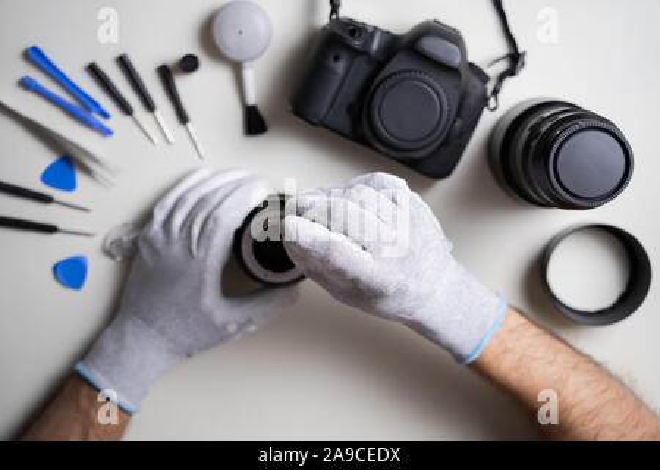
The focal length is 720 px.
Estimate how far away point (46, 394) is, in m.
0.603
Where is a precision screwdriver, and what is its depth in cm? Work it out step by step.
Position in the image: (179, 106)
Edge pixels: (162, 65), (203, 159)
Size in the image = √((203 - 162)² + (159 - 65)²) = 103 px
Physical size ≈ 8.2 cm
Distance from the camera = focal length · physical size / size in the image = 720 · 8.2 / 103 = 57.3 cm
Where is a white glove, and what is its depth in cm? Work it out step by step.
Position in the image: (182, 288)
Edge pixels: (121, 403), (244, 174)
Size in the image = √((244 - 121)² + (403 - 174)²) = 260 px
Physical size ≈ 21.0 cm
Distance from the camera = focal length · physical size / size in the image = 720 · 21.0 / 260 = 58.2 cm
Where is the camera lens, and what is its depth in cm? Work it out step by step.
Position in the image: (561, 156)
Edge pixels: (492, 140), (631, 172)
Size in the image = √((631 - 492)² + (172 - 140)²) = 143 px
Physical size ≈ 9.6 cm
Distance from the camera = focal length · physical size / size in the image = 720 · 9.6 / 143 = 48.3 cm
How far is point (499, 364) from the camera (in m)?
0.565
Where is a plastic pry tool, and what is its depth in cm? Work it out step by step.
Position in the image: (65, 81)
Edge pixels: (28, 49), (109, 118)
Size in the image = √((109 - 28)² + (118 - 49)²) = 106 px
Physical size ≈ 8.5 cm
Distance from the camera = focal length · physical size / size in the image = 720 · 8.5 / 106 = 57.7 cm
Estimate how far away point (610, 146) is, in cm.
47.9
